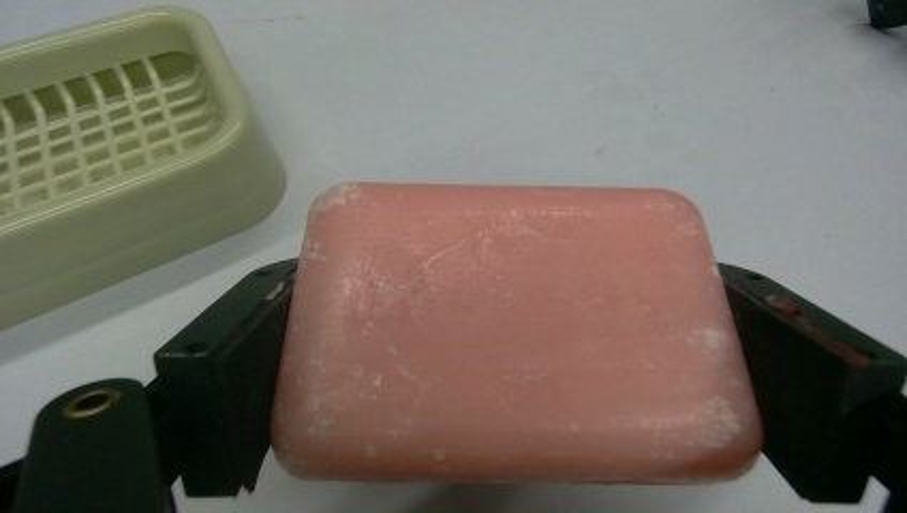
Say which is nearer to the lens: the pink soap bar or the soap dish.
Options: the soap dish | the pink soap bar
the pink soap bar
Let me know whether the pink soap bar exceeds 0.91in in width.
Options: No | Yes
Yes
